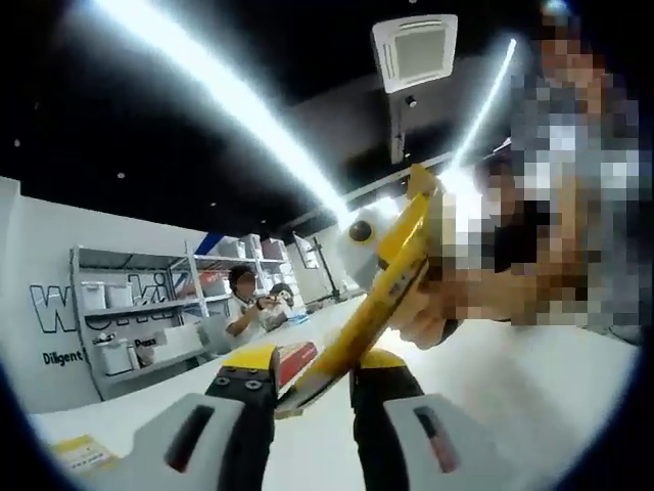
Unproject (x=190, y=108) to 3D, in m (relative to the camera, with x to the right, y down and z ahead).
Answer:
(-1.198, -1.267, 1.388)

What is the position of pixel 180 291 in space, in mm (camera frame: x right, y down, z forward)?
(-1894, 574, 2401)

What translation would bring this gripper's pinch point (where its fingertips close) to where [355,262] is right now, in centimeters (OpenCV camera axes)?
(3.4, -3.7, 7.7)

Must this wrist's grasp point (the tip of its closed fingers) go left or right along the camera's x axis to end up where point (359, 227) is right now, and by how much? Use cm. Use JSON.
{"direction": "right", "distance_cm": 3.8}

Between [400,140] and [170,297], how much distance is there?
4.36 meters

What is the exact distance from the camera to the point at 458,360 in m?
0.26

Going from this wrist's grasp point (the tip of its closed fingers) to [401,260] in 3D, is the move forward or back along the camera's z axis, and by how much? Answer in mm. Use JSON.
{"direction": "back", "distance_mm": 39}

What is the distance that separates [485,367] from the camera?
194 millimetres

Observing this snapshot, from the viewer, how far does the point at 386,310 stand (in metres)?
0.08

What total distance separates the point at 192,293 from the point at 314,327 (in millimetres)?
2092

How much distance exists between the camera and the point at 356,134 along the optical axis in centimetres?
282.4

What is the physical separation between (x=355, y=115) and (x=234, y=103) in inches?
63.28

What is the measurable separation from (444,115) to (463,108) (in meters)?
0.44

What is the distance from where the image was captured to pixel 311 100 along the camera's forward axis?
1958 mm

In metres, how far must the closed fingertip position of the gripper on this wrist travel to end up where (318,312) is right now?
1.68

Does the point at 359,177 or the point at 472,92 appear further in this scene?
the point at 359,177

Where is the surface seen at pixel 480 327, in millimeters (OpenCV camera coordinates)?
(301, 151, 305)

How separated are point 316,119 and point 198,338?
2.89 metres

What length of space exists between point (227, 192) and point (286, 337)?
2.56 metres

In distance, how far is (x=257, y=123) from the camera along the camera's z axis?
5.827ft

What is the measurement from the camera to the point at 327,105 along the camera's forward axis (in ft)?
6.92

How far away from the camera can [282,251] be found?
4919 millimetres

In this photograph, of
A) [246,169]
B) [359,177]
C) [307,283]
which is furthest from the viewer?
[307,283]

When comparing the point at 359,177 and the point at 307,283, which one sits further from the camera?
the point at 307,283

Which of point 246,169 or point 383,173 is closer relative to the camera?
point 246,169

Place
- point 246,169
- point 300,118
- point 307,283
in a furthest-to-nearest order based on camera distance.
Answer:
point 307,283 > point 246,169 > point 300,118

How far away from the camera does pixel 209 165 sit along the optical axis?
2.24m
